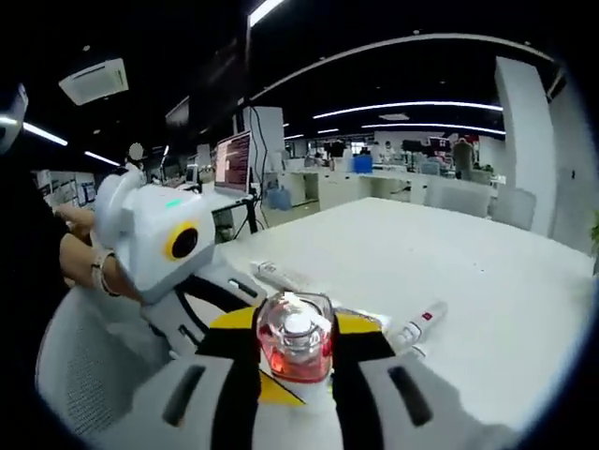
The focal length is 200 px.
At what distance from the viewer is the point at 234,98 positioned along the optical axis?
1.529ft

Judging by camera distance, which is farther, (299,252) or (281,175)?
(281,175)

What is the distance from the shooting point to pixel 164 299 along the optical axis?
0.109 m

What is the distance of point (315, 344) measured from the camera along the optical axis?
0.294ft

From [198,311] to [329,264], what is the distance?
31.1cm

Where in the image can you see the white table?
(488,271)

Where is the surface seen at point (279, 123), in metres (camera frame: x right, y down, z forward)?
(-0.460, -2.679, 4.700)

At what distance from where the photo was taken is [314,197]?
4.073 meters

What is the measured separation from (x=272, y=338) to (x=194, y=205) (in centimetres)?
9.1

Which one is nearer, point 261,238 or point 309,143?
point 261,238

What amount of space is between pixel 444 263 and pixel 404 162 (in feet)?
16.640

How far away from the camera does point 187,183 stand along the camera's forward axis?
144.5 cm

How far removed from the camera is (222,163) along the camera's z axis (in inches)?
31.81

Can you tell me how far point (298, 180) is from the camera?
382.1cm

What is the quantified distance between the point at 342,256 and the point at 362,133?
18.388 feet

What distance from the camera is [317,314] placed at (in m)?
0.093

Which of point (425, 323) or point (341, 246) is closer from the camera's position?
point (425, 323)

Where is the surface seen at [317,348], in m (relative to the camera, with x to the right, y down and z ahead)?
(0.011, 0.065, 0.089)
